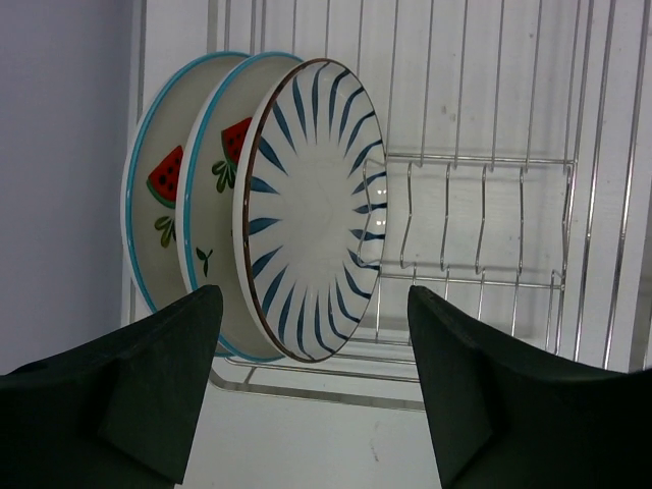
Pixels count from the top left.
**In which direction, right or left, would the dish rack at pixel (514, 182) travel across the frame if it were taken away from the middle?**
right

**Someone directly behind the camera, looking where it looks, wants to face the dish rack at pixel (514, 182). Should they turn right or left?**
right

